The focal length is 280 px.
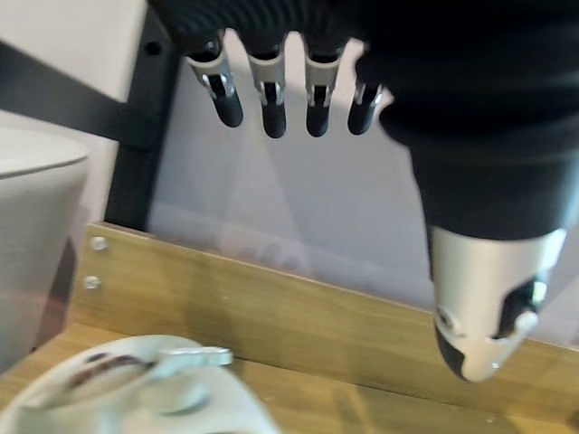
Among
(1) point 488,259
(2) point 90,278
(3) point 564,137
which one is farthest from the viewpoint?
(2) point 90,278

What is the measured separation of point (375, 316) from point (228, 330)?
0.597 feet

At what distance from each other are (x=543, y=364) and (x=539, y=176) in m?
0.495

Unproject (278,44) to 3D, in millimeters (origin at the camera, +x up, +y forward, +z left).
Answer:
(75, 113, 7)

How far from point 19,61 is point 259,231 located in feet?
0.943

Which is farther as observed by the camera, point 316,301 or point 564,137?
point 316,301

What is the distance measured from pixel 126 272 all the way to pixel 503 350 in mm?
330

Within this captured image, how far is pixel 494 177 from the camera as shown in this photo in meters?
0.064

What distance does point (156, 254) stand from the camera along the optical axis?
1.006ft

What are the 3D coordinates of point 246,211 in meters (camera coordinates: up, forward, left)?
(0.030, 0.387, 0.067)

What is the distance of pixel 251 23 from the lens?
2.62 inches

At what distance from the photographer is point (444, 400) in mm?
396

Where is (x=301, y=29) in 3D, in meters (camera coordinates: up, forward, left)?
(0.047, 0.065, -0.002)

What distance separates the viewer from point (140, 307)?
12.47 inches

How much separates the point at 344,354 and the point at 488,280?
0.310m

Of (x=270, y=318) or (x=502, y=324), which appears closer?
(x=502, y=324)

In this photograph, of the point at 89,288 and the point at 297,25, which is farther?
the point at 89,288

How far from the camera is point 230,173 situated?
0.370 meters

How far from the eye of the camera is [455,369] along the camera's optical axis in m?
0.127

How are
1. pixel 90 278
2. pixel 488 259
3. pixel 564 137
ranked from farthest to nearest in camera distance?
pixel 90 278 → pixel 488 259 → pixel 564 137

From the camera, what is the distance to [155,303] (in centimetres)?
31.8

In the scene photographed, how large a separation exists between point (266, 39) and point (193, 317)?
301 millimetres

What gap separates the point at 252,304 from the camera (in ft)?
1.092
